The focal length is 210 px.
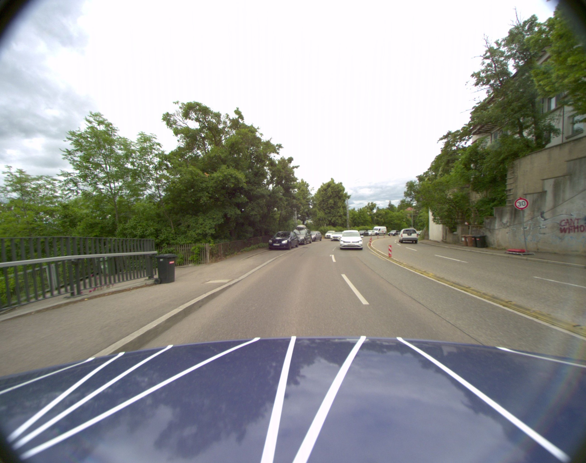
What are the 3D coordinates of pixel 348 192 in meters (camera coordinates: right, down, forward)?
(13.42, -10.25, 50.97)

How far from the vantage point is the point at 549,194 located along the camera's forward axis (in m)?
10.4

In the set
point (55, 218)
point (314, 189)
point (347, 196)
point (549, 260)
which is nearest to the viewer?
point (549, 260)

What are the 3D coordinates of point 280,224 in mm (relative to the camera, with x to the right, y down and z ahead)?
(-1480, -974, 22551)

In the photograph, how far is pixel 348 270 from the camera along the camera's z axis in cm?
890

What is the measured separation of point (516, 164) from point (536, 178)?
212 centimetres

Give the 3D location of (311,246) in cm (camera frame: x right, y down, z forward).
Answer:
(172, 132, 2066)

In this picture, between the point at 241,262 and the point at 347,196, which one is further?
the point at 347,196

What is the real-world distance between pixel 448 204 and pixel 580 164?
39.0 ft

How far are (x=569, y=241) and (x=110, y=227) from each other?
22.1 metres

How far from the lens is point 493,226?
14.1 meters

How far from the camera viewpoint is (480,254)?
42.7ft

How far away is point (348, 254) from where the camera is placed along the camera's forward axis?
1434 centimetres

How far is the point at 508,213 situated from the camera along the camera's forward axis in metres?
12.8

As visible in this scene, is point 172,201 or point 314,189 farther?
point 314,189

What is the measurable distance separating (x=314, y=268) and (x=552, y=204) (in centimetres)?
1242

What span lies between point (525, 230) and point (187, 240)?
18.7m

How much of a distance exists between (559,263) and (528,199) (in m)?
4.52

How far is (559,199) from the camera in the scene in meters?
10.0

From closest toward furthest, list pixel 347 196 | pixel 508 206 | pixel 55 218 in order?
pixel 55 218
pixel 508 206
pixel 347 196

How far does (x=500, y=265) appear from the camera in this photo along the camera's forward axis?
30.9ft

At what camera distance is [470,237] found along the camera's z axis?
16186 millimetres

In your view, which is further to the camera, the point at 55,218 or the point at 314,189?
the point at 314,189
